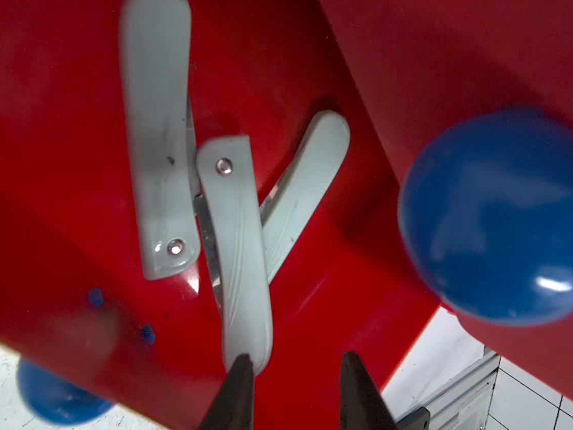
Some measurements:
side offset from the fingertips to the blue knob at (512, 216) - right 3.0 cm
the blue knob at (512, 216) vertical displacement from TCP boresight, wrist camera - up 6.3 cm
